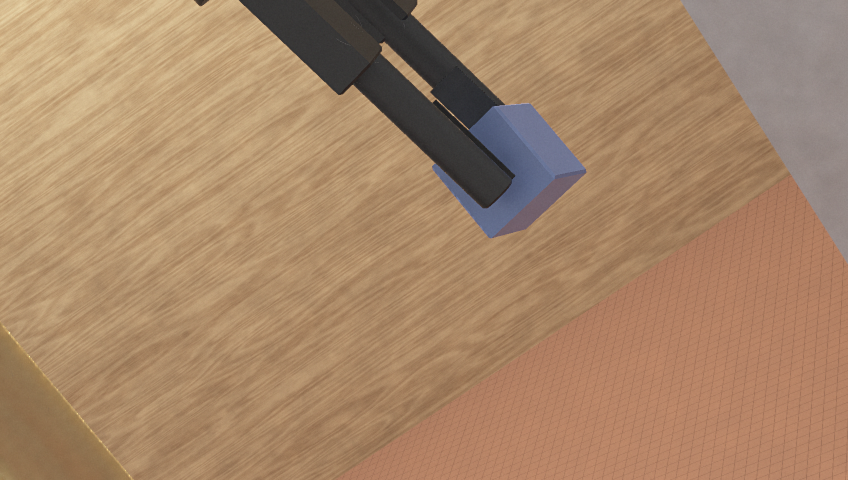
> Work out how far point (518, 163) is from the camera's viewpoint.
~2.3 feet.
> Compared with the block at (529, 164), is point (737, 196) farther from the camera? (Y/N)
Y.
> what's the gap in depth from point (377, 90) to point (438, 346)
~10.2 feet.
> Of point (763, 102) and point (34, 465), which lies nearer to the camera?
Point (34, 465).
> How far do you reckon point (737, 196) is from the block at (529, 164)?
~10.2 feet.
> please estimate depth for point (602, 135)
~12.1 feet.
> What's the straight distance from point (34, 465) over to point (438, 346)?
~8.6 feet.
